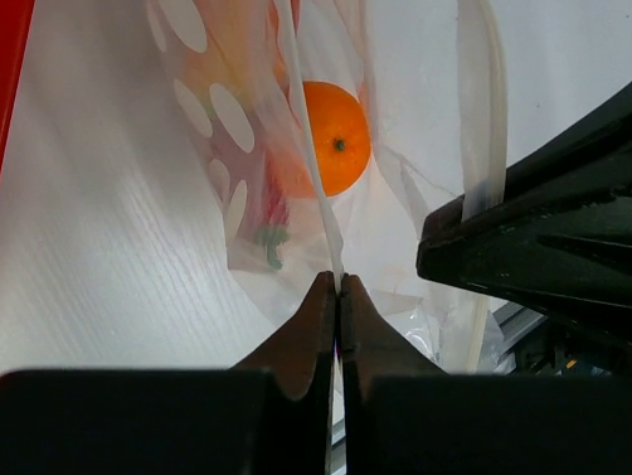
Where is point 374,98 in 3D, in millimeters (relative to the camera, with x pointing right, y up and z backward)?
(46, 108, -376)

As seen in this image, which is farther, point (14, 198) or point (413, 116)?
point (413, 116)

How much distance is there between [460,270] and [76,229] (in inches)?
9.42

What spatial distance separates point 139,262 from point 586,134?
268mm

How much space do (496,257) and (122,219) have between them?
9.54 inches

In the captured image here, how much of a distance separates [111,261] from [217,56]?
14.1 centimetres

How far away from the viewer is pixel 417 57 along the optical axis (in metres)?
0.395

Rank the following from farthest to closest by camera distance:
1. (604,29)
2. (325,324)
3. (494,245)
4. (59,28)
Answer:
(604,29)
(59,28)
(494,245)
(325,324)

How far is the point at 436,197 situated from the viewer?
0.391 m

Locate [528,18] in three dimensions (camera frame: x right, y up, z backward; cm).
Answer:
(20.4, 21.1, -45.1)

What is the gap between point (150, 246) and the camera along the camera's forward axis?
1.043 ft

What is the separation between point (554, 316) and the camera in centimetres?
13.6

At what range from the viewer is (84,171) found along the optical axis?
0.955 ft

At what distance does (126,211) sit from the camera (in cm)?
30.6

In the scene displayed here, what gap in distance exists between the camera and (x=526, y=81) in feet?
1.525

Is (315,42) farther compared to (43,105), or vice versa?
(315,42)

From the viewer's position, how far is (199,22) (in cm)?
29.8
